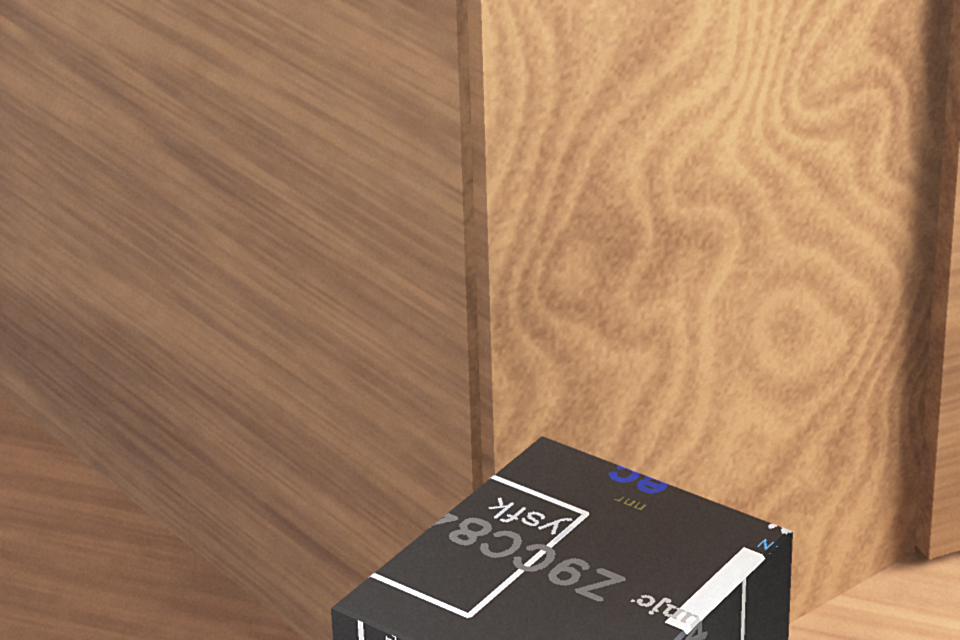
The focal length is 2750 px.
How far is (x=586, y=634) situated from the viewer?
1.866 feet

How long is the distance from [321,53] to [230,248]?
99 mm

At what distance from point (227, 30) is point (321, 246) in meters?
0.07

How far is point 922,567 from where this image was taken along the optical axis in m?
0.89

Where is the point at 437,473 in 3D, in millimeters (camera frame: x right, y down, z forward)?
(-12, 43, 763)

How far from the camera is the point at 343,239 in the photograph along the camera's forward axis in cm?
75.8

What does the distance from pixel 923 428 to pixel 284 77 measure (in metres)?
0.25

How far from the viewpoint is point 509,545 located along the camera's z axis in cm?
59.6

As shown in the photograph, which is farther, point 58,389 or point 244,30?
point 58,389

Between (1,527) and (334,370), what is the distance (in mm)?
186

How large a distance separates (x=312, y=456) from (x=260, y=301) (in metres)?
0.05

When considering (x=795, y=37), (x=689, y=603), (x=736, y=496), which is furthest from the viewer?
(x=736, y=496)

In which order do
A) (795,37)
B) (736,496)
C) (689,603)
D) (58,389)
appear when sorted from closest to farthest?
(689,603) < (795,37) < (736,496) < (58,389)

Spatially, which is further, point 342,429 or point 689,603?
point 342,429

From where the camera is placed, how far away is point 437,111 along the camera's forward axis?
2.291ft

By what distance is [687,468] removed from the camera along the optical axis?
0.80 metres

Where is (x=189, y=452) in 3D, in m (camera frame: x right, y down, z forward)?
(-0.093, 0.043, 0.884)

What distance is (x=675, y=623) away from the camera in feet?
1.87

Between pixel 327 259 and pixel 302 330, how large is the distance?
34 mm

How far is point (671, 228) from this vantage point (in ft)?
2.47

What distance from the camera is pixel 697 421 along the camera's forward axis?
31.26 inches

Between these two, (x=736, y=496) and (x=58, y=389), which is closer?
(x=736, y=496)

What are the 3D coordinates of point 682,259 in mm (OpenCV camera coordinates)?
(56, -17, 760)
